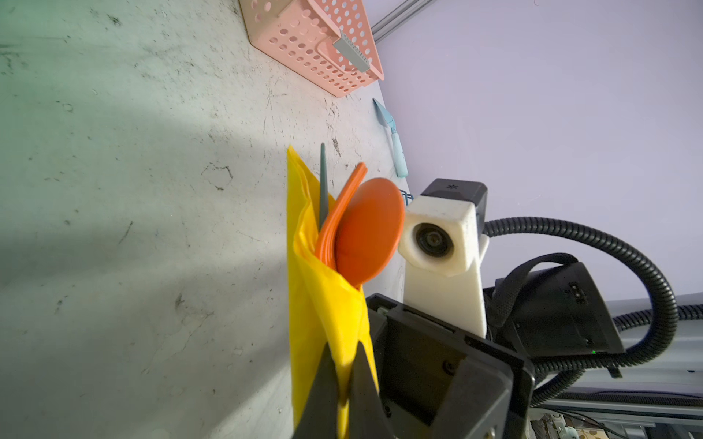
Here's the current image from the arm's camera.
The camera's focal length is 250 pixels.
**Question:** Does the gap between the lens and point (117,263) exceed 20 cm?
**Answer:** No.

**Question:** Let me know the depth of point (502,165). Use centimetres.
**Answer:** 62.3 cm.

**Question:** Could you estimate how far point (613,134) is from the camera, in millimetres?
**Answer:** Roughly 520 mm from the viewpoint.

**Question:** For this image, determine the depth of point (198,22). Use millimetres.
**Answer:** I'd estimate 217 mm.

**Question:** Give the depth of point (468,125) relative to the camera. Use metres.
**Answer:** 0.651 m.

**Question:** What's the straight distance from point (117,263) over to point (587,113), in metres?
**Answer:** Around 0.800 m, point to point.

